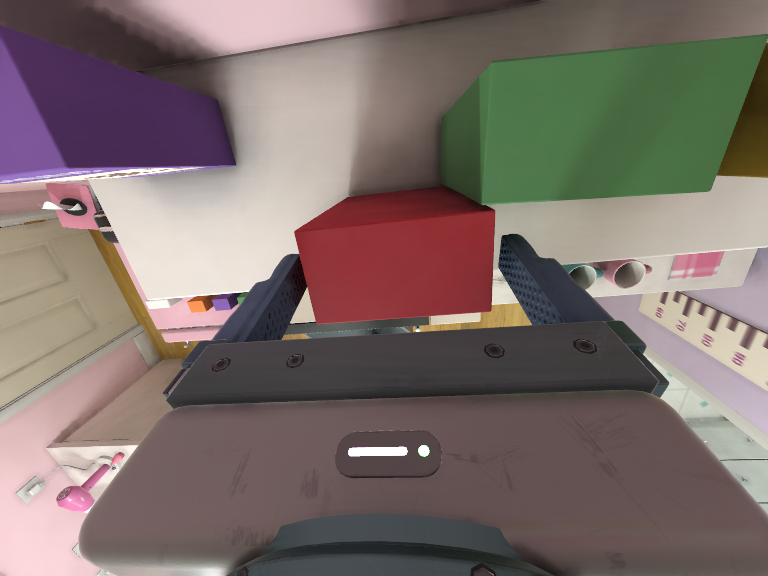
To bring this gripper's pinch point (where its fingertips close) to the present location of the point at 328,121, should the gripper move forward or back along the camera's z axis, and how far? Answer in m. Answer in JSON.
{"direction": "forward", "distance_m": 0.071}

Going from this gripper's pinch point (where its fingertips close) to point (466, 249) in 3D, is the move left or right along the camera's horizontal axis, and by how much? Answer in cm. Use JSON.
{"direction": "right", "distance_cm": 2.9}

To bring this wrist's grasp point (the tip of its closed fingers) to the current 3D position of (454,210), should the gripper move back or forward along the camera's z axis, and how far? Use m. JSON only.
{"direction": "back", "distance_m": 0.033}

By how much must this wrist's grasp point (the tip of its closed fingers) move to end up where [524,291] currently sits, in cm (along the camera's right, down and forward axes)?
(5.4, 1.8, -3.7)

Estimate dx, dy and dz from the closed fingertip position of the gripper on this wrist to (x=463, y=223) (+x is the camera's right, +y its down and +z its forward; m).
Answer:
(0.026, -0.012, -0.039)

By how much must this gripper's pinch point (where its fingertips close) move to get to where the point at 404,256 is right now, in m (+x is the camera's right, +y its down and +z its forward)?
(0.001, 0.002, -0.031)

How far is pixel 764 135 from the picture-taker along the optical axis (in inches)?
4.58

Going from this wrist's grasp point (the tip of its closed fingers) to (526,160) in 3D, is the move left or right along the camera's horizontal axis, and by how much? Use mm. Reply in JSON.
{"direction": "right", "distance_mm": 48}

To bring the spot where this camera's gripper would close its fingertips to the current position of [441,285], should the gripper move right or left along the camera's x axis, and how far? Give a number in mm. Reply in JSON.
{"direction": "right", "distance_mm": 19}

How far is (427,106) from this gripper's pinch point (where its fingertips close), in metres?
0.145

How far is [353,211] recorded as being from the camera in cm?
16.5

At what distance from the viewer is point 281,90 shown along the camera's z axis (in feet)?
0.745

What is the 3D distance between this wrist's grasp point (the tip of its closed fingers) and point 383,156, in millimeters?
125

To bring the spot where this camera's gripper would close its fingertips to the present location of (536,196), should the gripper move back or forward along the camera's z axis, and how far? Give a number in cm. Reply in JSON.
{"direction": "back", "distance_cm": 4.5}

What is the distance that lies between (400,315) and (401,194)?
0.117m

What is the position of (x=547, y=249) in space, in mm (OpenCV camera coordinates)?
(153, -36, 266)

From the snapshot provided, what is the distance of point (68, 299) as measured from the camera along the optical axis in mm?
1659

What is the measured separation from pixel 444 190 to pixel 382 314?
0.119 meters

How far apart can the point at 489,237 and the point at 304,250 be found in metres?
0.084

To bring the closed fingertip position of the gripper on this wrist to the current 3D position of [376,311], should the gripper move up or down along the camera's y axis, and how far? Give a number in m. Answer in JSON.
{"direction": "down", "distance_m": 0.028}
